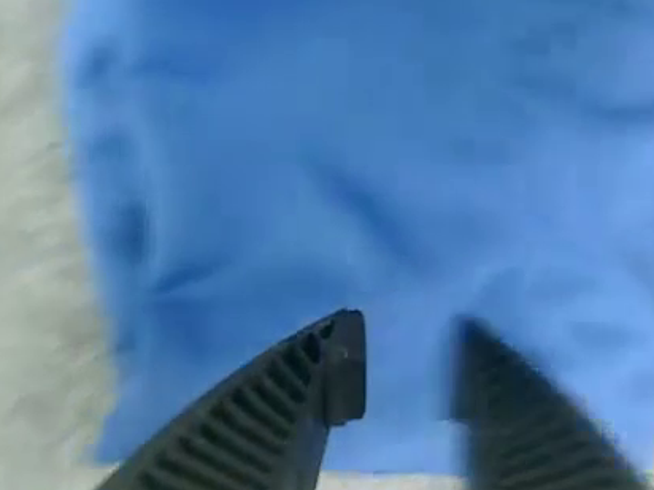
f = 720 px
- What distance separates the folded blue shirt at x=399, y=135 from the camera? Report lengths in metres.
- 0.183 m
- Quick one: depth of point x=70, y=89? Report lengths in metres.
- 0.184 m
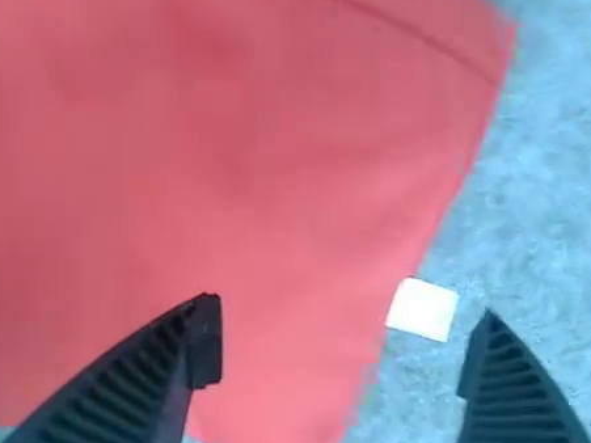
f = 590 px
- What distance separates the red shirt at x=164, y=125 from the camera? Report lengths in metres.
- 0.188 m
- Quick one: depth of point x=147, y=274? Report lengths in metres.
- 0.195 m
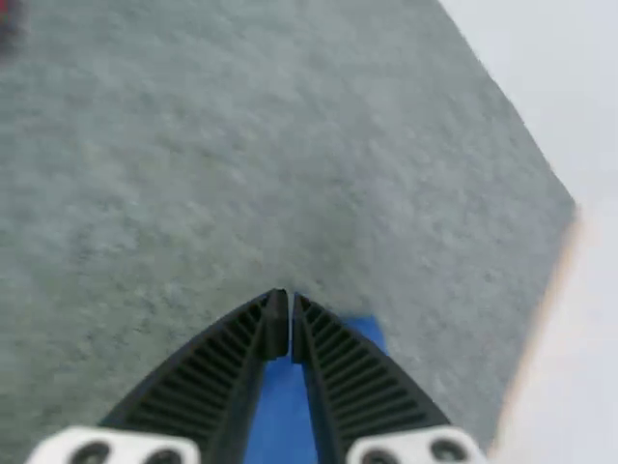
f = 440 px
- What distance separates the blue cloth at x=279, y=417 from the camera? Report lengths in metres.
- 0.302 m
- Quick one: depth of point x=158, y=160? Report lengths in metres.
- 0.282 m
